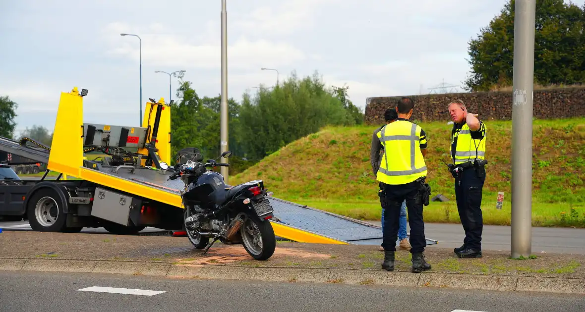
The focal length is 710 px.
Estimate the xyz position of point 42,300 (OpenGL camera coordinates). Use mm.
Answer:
(-2346, -1356, -6637)

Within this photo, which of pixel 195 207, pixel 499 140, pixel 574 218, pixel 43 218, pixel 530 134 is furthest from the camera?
pixel 499 140

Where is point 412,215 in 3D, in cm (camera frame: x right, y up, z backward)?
(125, -62, -738)

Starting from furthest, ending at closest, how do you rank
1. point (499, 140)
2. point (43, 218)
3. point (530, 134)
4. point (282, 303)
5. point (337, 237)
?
point (499, 140), point (43, 218), point (337, 237), point (530, 134), point (282, 303)

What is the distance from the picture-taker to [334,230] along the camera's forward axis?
11.6 m

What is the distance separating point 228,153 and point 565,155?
83.0 feet

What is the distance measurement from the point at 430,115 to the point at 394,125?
1255 inches

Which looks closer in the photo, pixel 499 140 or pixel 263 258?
pixel 263 258

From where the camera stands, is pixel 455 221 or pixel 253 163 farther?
pixel 253 163

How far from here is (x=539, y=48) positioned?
4784 centimetres

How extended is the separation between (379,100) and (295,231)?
30.9 meters

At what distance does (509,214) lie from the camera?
59.1ft

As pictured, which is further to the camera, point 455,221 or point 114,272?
point 455,221

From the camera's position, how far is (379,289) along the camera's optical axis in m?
6.89

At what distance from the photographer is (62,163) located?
537 inches

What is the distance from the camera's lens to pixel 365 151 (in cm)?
3550

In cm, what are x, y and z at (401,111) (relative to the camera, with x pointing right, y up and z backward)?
(117, 48, -759)

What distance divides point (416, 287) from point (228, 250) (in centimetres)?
331

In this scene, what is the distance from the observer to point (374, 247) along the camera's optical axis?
9.56 m

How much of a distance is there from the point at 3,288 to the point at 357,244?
4.80 metres

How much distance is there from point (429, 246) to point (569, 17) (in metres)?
43.2

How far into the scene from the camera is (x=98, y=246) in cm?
1005

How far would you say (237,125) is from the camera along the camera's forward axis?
193 feet
